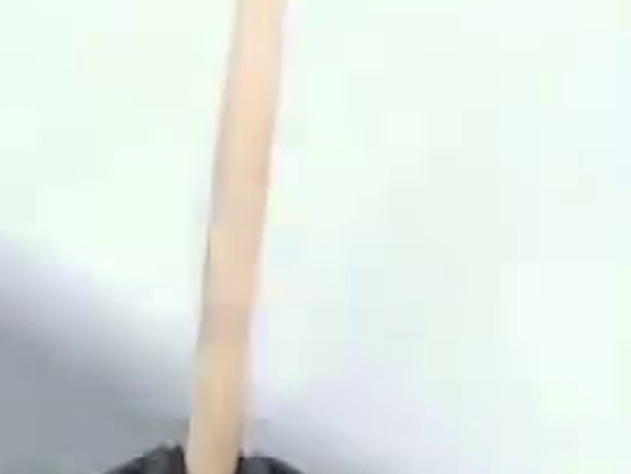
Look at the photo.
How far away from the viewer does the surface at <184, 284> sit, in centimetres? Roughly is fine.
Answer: 60 cm
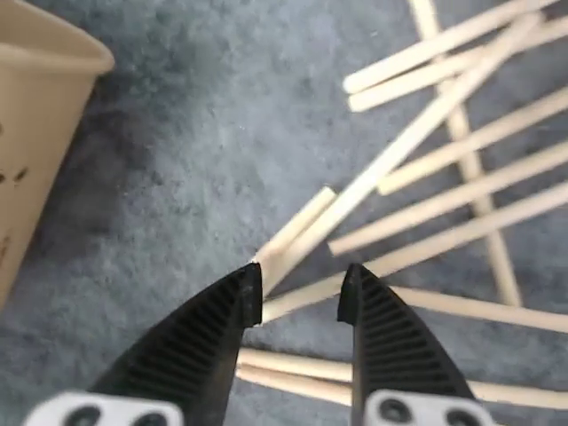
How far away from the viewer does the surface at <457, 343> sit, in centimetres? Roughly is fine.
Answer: 14 cm
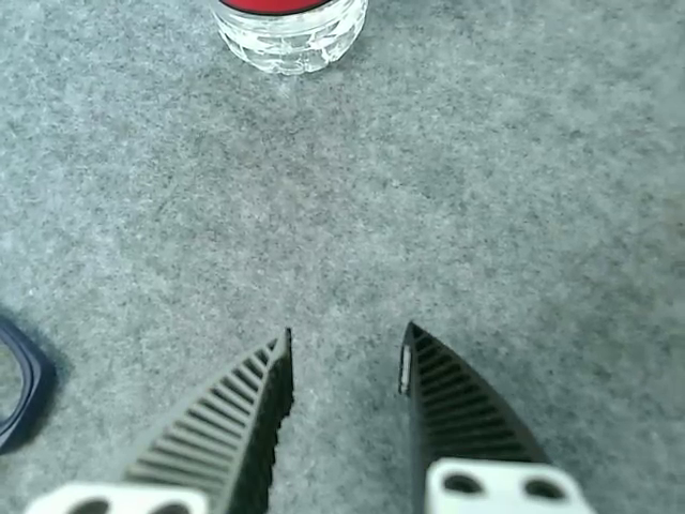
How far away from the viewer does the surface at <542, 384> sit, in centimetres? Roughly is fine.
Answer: 15 cm
